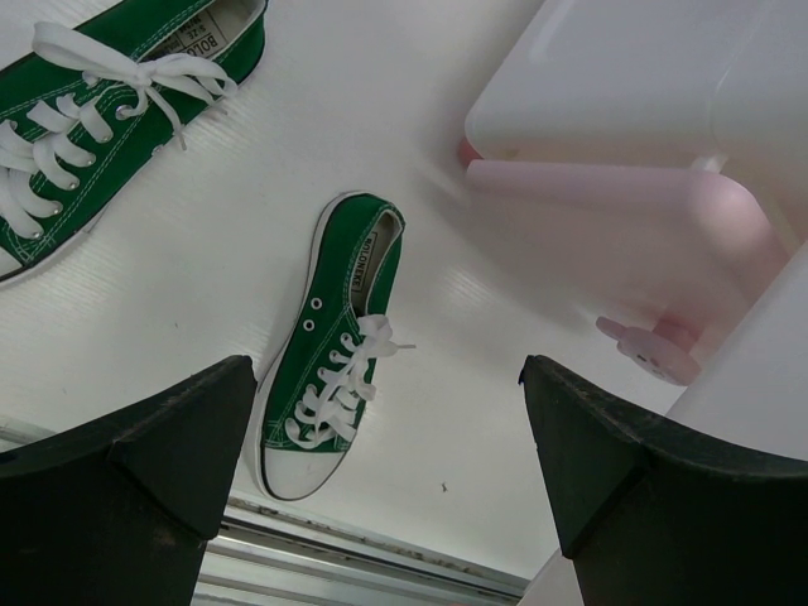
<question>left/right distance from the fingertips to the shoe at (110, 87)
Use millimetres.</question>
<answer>142 millimetres to the left, more or less.</answer>
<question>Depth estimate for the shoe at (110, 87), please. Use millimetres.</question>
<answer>The camera is 243 millimetres from the shoe at (110, 87).</answer>
